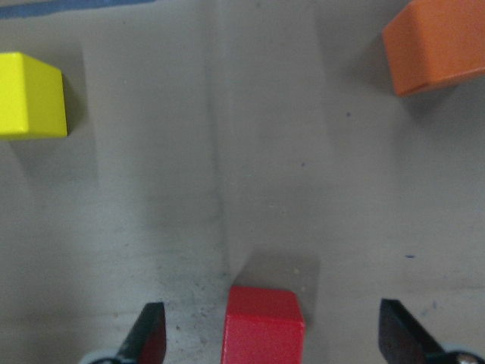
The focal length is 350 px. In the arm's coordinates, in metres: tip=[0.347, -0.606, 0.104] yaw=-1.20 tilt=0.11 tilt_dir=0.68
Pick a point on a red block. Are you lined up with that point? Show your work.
Red block: pixel (263, 327)
Spot straight below the gripper: (265, 258)
Error right in the picture: about -0.002 m
Error up in the picture: about -0.033 m
Picture right, in the arm's axes = (cos(yaw), sin(yaw)) = (cos(-1.20), sin(-1.20)) = (0.362, -0.932)
Picture up, in the arm's axes = (-sin(yaw), cos(yaw)) = (0.932, 0.362)
Move = error right * picture right + error up * picture up = -0.002 * (0.362, -0.932) + (-0.033) * (0.932, 0.362) = (-0.031, -0.010) m
Goal = tip + move = (0.347, -0.606) + (-0.031, -0.010) = (0.316, -0.616) m
Distance to move = sqrt((-0.031)^2 + (-0.010)^2) = 0.033 m
Lined up (within 0.02 m)? 0.033 >= 0.02, so no
